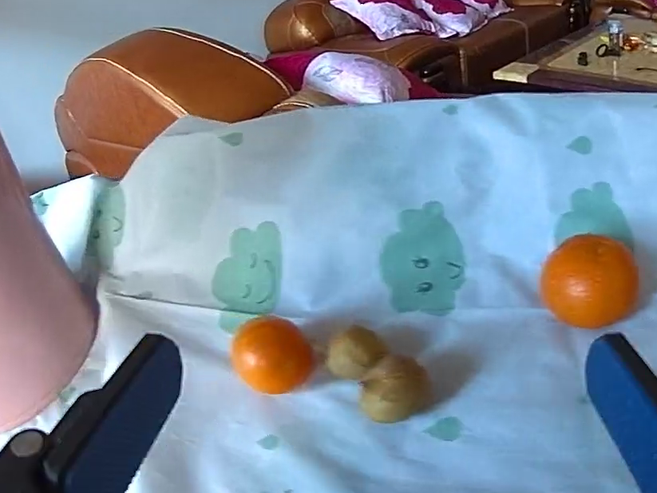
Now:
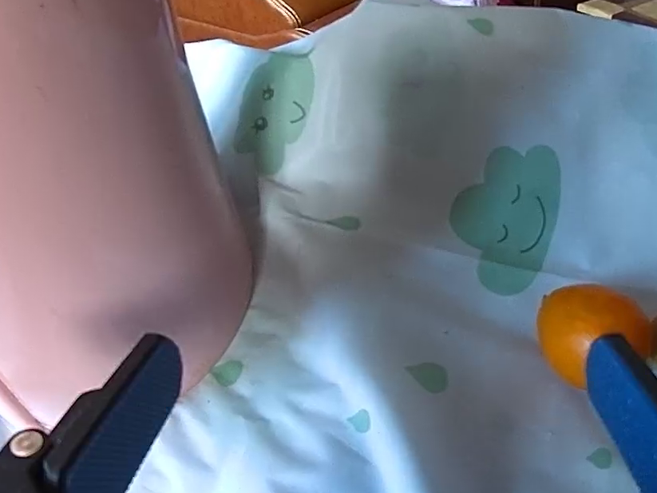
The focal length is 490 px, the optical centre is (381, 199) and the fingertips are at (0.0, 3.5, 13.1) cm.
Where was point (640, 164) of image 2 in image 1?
[351, 221]
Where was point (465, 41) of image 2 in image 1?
[220, 153]
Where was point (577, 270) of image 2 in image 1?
[301, 311]
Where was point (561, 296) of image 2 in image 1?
[244, 326]
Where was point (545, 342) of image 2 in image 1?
[237, 363]
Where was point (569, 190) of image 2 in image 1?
[291, 252]
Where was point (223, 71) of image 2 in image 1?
[79, 201]
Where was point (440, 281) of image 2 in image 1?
[193, 328]
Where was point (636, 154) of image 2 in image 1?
[348, 213]
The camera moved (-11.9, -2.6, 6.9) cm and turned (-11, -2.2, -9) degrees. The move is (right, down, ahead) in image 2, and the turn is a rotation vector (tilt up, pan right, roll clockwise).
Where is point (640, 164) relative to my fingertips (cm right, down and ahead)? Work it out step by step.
Match in image 1: (351, 221)
Lens distortion: too large to triangulate
Estimated depth ≈ 19.6 cm
Right of the camera ≈ 11.5 cm
Down from the camera ≈ -1.5 cm
Offset = (right, down, depth) − fingertips = (11.5, -1.5, 19.6) − (0.0, 3.5, 13.1) = (11.5, -5.0, 6.5) cm
Between the fingers? no
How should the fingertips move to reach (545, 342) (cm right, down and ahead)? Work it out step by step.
Match in image 1: (237, 363)
Lens distortion: too large to triangulate
Estimated depth ≈ 14.8 cm
Right of the camera ≈ 5.3 cm
Down from the camera ≈ 4.6 cm
Offset = (right, down, depth) − fingertips = (5.3, 4.6, 14.8) − (0.0, 3.5, 13.1) = (5.3, 1.1, 1.7) cm
Between the fingers? no
